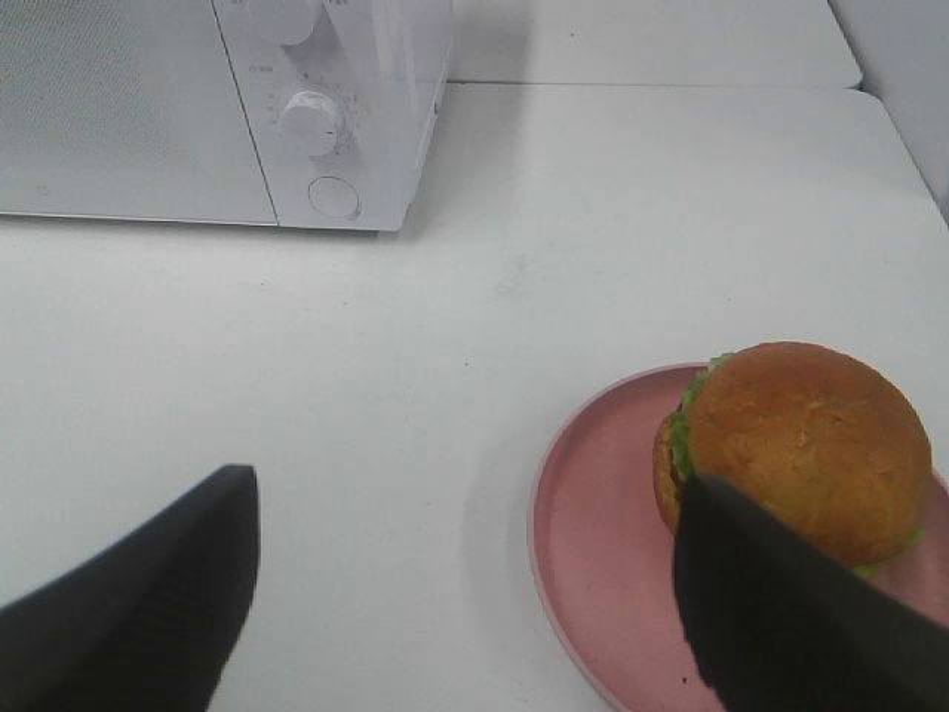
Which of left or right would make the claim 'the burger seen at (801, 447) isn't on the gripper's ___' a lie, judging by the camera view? Right
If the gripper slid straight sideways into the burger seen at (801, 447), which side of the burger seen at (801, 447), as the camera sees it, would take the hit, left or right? Left
